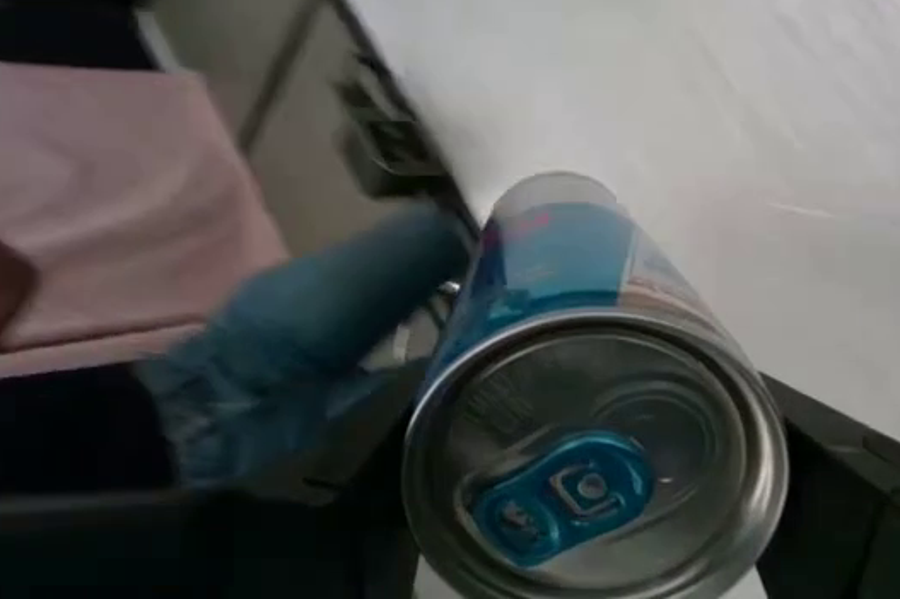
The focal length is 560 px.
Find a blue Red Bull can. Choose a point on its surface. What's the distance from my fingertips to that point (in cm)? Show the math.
Where the fingertips would meet: at (583, 387), depth ≈ 10.9 cm
Blue Red Bull can: at (596, 461), depth ≈ 7.3 cm
Ahead = object depth − fingertip depth = 7.3 − 10.9 = -3.6 cm
Right of the fingertips ≈ -0.2 cm
Down from the fingertips ≈ 0.4 cm
Straight-line distance = √(ahead² + right² + down²) = √((-3.6)² + (-0.2)² + 0.4²) = 3.6 cm
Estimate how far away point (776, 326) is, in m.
0.24
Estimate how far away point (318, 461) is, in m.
0.06
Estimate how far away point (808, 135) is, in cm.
21.8
